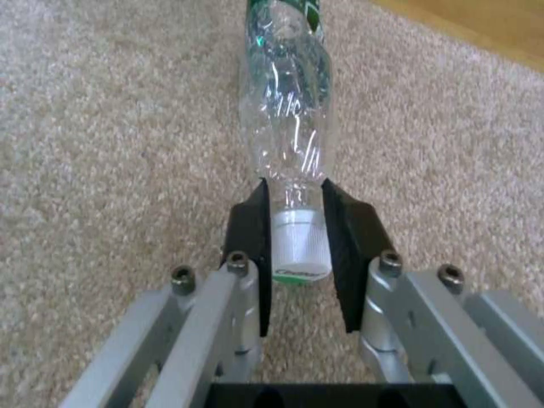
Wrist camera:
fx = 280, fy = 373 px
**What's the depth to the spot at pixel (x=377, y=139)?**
195 mm

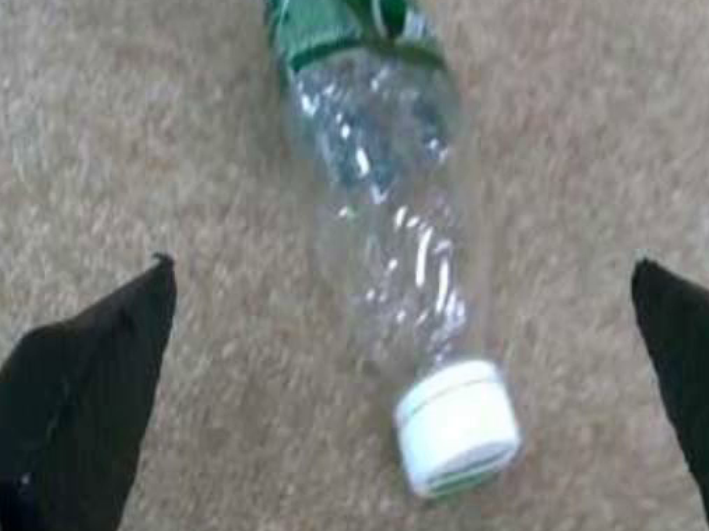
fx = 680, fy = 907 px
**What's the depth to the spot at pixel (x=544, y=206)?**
267 mm

